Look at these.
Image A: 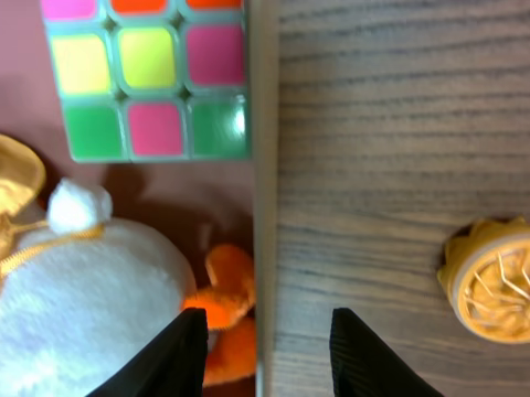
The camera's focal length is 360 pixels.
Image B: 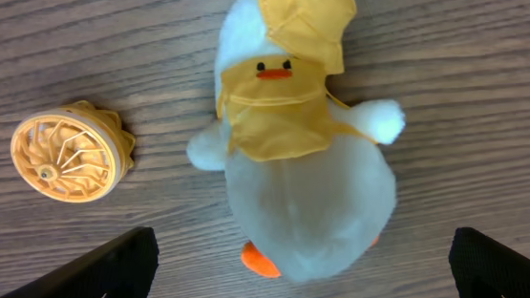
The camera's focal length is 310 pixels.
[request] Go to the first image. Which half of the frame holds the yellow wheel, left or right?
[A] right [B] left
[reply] A
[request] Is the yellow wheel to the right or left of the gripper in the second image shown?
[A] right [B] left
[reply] B
